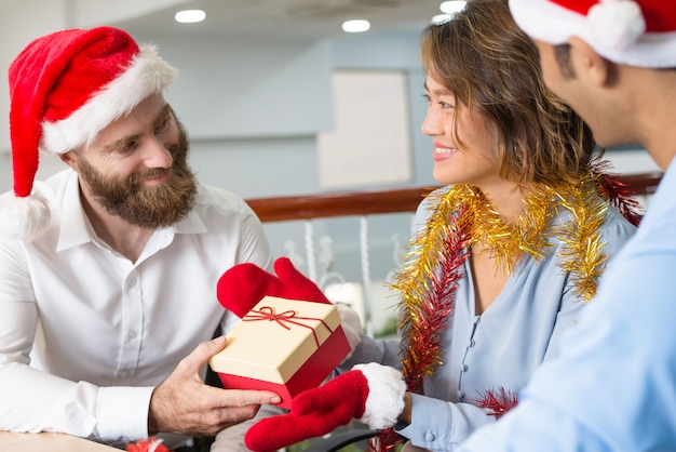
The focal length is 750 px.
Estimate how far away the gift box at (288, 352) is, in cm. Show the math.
Edge pixels: (240, 389), (329, 303)
Physical span: about 18.1 cm
Span in the image = sqrt((329 - 240)^2 + (389 - 303)^2) = 124 px
Distance from the camera = focal length * physical span / span in the image = 750 * 18.1 / 124 = 109.5 cm
